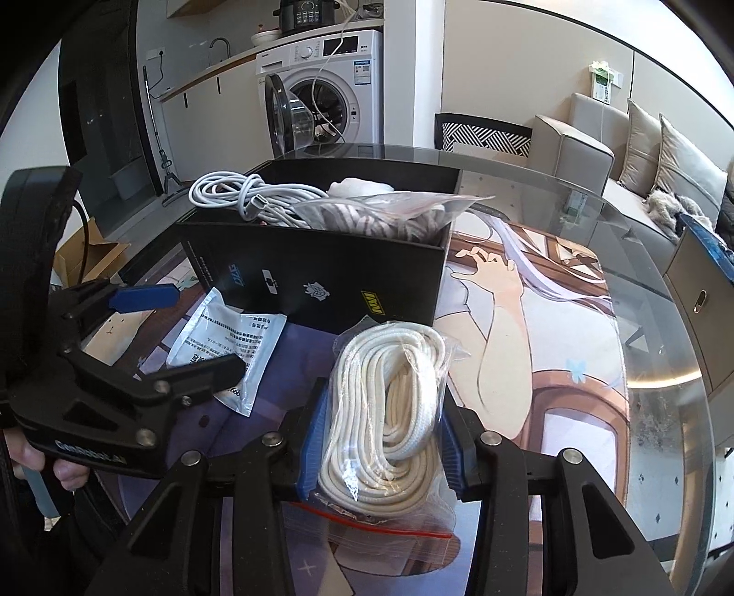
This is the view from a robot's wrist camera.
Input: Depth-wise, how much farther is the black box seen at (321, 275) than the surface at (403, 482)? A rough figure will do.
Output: 50 millimeters.
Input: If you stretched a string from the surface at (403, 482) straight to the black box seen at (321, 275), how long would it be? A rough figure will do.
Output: 102 millimeters.
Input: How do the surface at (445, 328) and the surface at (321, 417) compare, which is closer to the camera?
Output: The surface at (321, 417).
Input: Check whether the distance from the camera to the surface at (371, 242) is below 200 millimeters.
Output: Yes.
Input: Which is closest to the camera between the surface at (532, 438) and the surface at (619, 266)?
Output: The surface at (532, 438).
